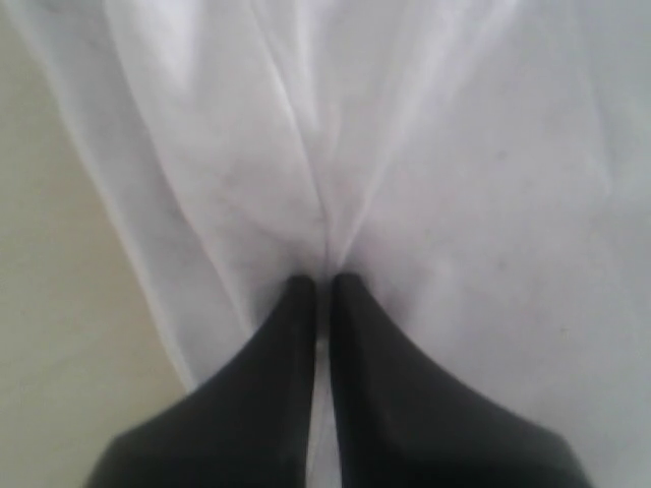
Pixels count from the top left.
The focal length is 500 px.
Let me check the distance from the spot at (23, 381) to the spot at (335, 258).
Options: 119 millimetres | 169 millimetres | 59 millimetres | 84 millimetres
84 millimetres
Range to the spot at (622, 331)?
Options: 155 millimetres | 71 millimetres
155 millimetres
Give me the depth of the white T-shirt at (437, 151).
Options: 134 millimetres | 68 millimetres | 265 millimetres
134 millimetres
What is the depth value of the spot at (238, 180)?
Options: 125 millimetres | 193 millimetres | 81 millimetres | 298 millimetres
125 millimetres
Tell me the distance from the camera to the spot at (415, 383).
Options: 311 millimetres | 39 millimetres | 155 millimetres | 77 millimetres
77 millimetres
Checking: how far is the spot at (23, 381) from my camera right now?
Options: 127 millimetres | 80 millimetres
127 millimetres
